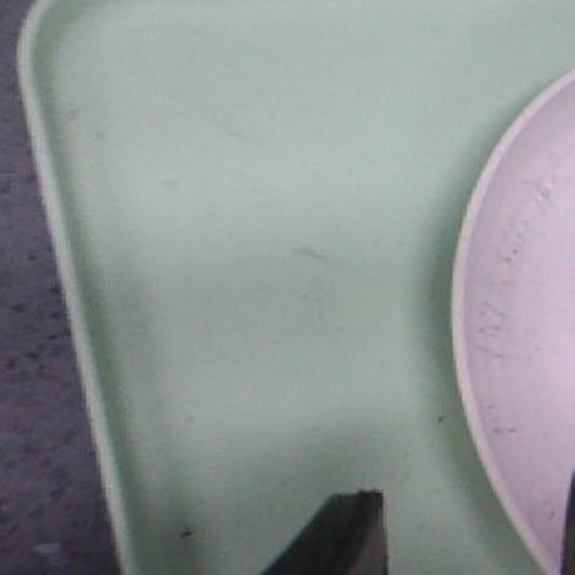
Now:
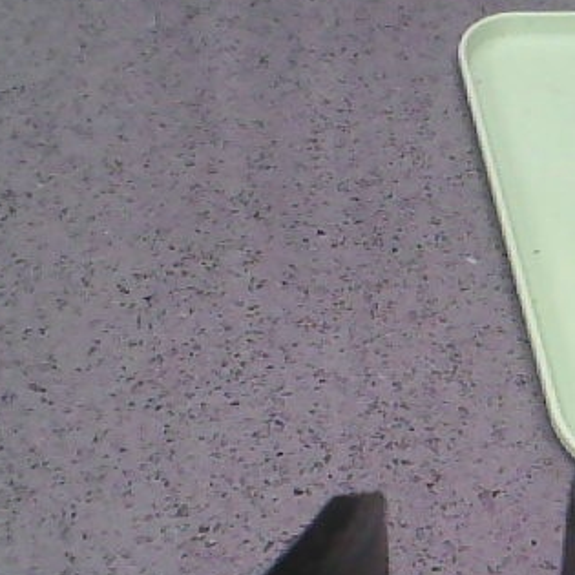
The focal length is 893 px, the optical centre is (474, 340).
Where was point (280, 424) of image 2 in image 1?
out of view
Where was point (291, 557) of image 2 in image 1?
on the gripper
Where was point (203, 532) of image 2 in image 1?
out of view
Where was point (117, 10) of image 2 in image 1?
out of view
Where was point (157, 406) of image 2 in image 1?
out of view
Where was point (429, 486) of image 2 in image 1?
out of view
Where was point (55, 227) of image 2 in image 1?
out of view
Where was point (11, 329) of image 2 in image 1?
out of view
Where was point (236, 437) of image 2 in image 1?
out of view
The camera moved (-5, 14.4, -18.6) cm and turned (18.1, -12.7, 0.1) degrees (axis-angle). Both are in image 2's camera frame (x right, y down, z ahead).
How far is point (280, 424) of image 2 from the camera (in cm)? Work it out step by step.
In image 1: out of view, so can't triangulate
Depth by eye ≈ 31.5 cm
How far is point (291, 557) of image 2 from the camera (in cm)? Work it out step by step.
In image 1: it moves with the camera, so can't triangulate
Depth by eye ≈ 9.7 cm
